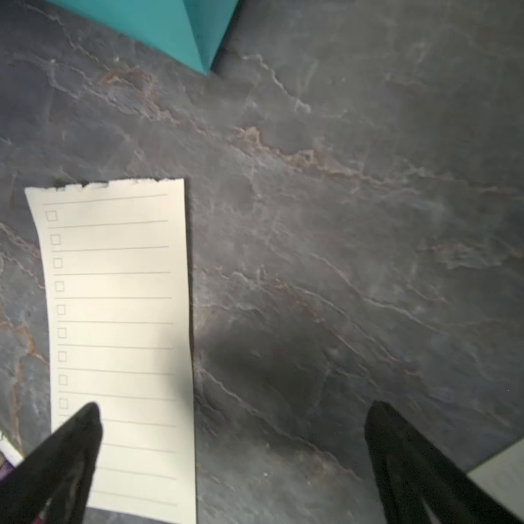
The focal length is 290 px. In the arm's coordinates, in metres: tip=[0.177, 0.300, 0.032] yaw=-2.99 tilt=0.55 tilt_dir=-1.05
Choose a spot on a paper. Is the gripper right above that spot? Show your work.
Paper: pixel (110, 232)
Spot straight below the gripper: (247, 392)
Offset right in the image ~ -0.061 m
Offset up in the image ~ 0.061 m
Image right, in the arm's axes = (cos(yaw), sin(yaw)) = (cos(-2.99), sin(-2.99)) = (-0.989, -0.151)
Image up, in the arm's axes = (-sin(yaw), cos(yaw)) = (0.151, -0.989)
Move = offset right * image right + offset up * image up = -0.061 * (-0.989, -0.151) + 0.061 * (0.151, -0.989) = (0.070, -0.051) m
New position = tip + move = (0.177, 0.300) + (0.070, -0.051) = (0.247, 0.249) m
Distance to move = sqrt(0.070**2 + (-0.051)**2) = 0.087 m
Lined up (within 0.02 m)? 0.087 >= 0.02, so no
